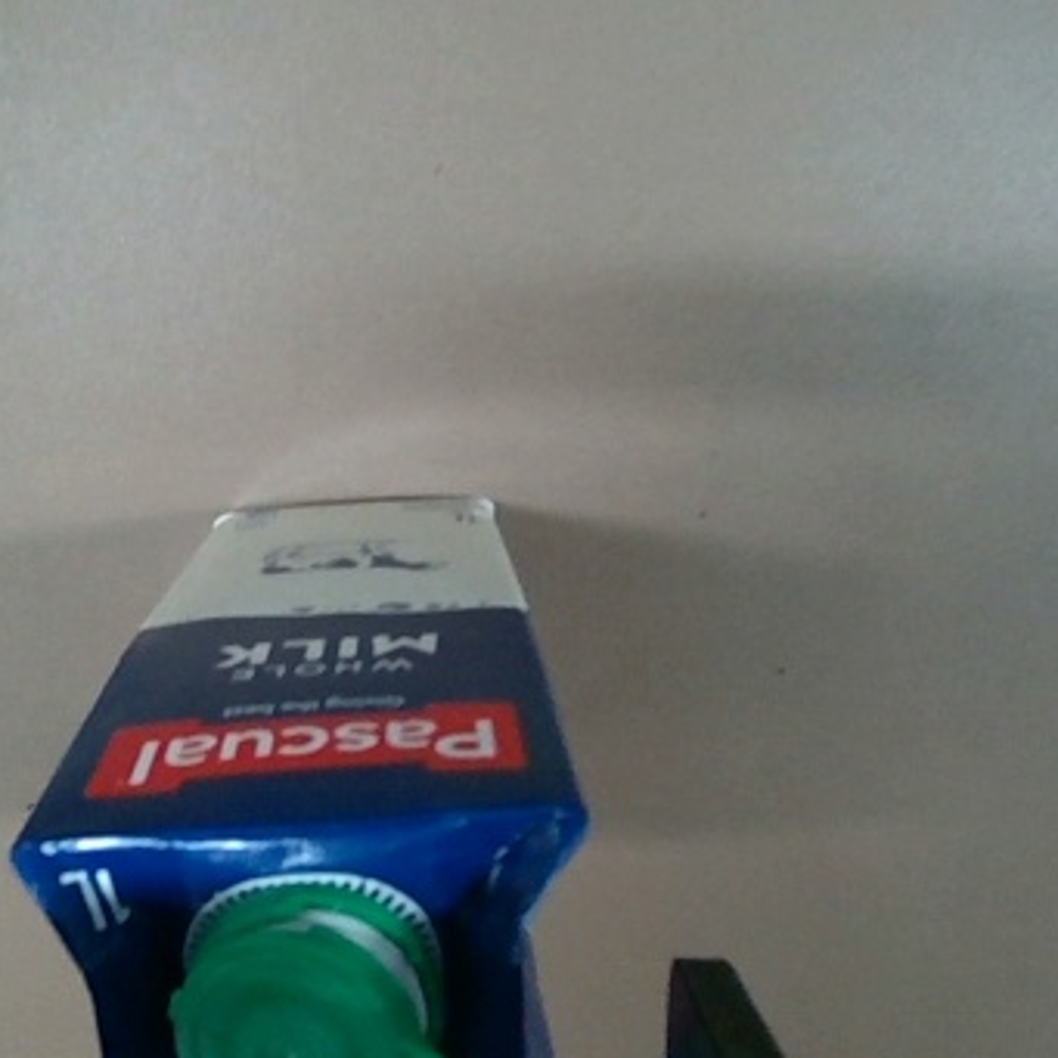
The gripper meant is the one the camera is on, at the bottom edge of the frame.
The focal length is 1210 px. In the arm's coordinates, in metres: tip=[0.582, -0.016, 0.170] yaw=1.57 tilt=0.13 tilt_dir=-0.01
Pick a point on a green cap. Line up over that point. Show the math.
Green cap: at (308, 1053)
Going straight down, the gripper lands at: (315, 1023)
Gap right in the picture ≈ 0.002 m
Gap up in the picture ≈ 0.014 m (measured in the arm's xy plane; from this camera angle, the point appears below the landing spot)
Picture right, in the arm's axes = (cos(yaw), sin(yaw)) = (cos(1.57), sin(1.57)) = (0.001, 1.000)
Picture up, in the arm's axes = (-sin(yaw), cos(yaw)) = (-1.000, 0.001)
Move = gap right × picture right + gap up × picture up = 0.002 × (0.001, 1.000) + 0.014 × (-1.000, 0.001) = (-0.014, 0.002) m
Goal = tip + move = (0.582, -0.016) + (-0.014, 0.002) = (0.568, -0.014) m
Distance to move = √((-0.014)² + 0.002²) = 0.014 m
Lined up already (within 0.02 m)? 0.014 < 0.02, so yes
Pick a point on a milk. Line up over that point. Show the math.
Milk: at (321, 836)
Going straight down, the gripper lands at: (315, 1023)
Gap right in the picture ≈ 0.003 m
Gap up in the picture ≈ 0.034 m
Picture right, in the arm's axes = (cos(yaw), sin(yaw)) = (cos(1.57), sin(1.57)) = (0.001, 1.000)
Picture up, in the arm's axes = (-sin(yaw), cos(yaw)) = (-1.000, 0.001)
Move = gap right × picture right + gap up × picture up = 0.003 × (0.001, 1.000) + 0.034 × (-1.000, 0.001) = (-0.034, 0.003) m
Goal = tip + move = (0.582, -0.016) + (-0.034, 0.003) = (0.548, -0.013) m
Distance to move = √((-0.034)² + 0.003²) = 0.034 m
Lined up already (within 0.02 m)? 0.034 ≥ 0.02, so no
